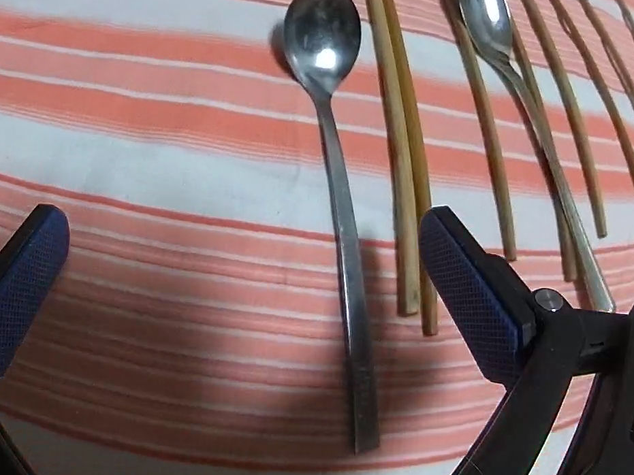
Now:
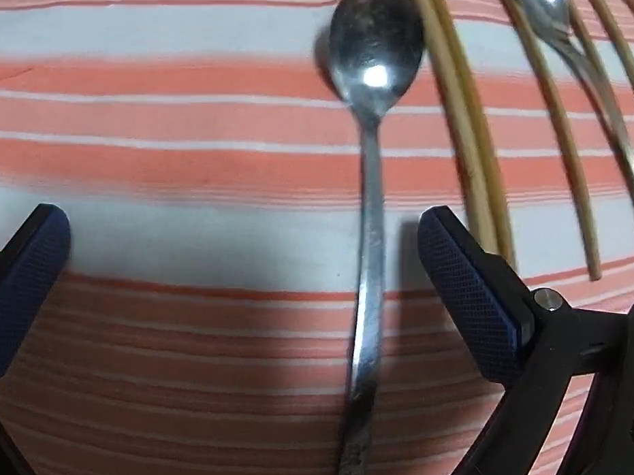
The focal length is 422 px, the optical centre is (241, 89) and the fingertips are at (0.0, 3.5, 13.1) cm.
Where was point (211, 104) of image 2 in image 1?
[190, 69]
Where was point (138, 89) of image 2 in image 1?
[132, 51]
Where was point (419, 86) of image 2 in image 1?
[364, 78]
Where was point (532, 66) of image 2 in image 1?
[469, 77]
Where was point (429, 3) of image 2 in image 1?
[383, 15]
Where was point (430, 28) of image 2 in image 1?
[380, 34]
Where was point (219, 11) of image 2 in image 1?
out of view
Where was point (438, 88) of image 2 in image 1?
[380, 82]
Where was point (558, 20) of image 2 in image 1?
[501, 44]
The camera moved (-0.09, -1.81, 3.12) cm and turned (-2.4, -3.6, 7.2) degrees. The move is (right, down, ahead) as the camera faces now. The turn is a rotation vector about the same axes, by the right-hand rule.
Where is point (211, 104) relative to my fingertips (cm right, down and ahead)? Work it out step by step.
In image 1: (190, 69)
Lens distortion: small
With the camera's turn undone = (190, 69) rotated by (2.4, 3.6, -7.2) degrees = (213, 56)
Parallax in y = 56 − 104 = -48 px
Pixels from centre = 56 − 89 = -33 px
Depth = (focal length × move down − pixels from centre × move ahead) ÷ parallax = (422 × (-1.81) − (-33) × 3.12) ÷ (-48) = (-763.82 − (-102.96)) ÷ (-48) = -660.86 ÷ (-48) = 13.8 cm
Right of the camera = (x − centre x) × depth ÷ focal length = (211 − 241) × 13.8 ÷ 422 = -1.0 cm
Down from the camera = (y − centre y) × depth ÷ focal length = (104 − 89) × 13.8 ÷ 422 = 0.5 cm
From the fingertips = (right, down, depth) − fingertips = (-1.0, 0.5, 13.8) − (0.0, 3.5, 13.1) = (-1.0, -3.0, 0.7) cm
Would closing now pinch that exact spot? no
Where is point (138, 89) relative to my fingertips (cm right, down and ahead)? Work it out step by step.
In image 1: (132, 51)
Lens distortion: small
With the camera's turn undone = (132, 51) rotated by (2.4, 3.6, -7.2) degrees = (154, 46)
Parallax in y = 46 − 89 = -43 px
Pixels from centre = 46 − 89 = -43 px
Depth = (focal length × move down − pixels from centre × move ahead) ÷ parallax = (422 × (-1.81) − (-43) × 3.12) ÷ (-43) = (-763.82 − (-134.16)) ÷ (-43) = -629.66 ÷ (-43) = 14.6 cm
Right of the camera = (x − centre x) × depth ÷ focal length = (138 − 241) × 14.6 ÷ 422 = -3.6 cm
Down from the camera = (y − centre y) × depth ÷ focal length = (89 − 89) × 14.6 ÷ 422 = 0.0 cm
From the fingertips = (right, down, depth) − fingertips = (-3.6, 0.0, 14.6) − (0.0, 3.5, 13.1) = (-3.6, -3.5, 1.5) cm
Would closing now pinch that exact spot? no
